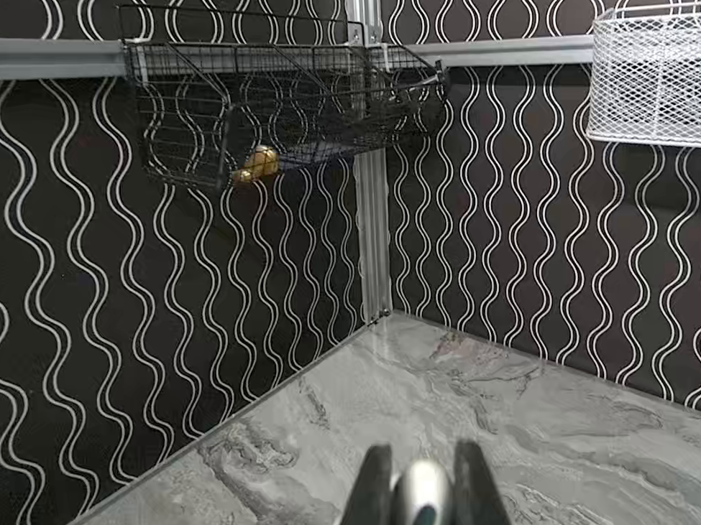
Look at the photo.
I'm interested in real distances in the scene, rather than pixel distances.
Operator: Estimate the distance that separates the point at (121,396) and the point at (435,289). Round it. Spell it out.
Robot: forty-five centimetres
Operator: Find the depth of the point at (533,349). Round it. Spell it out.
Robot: seventy centimetres
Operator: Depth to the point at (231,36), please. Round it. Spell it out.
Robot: fifty-seven centimetres
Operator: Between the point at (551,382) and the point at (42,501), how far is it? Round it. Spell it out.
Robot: fifty-six centimetres
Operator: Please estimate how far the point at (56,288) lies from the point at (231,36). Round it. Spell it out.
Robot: thirty-one centimetres
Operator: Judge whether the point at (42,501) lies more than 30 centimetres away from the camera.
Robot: yes
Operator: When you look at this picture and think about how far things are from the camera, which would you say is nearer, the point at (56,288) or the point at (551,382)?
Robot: the point at (56,288)
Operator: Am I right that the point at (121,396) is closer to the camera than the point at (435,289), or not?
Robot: yes
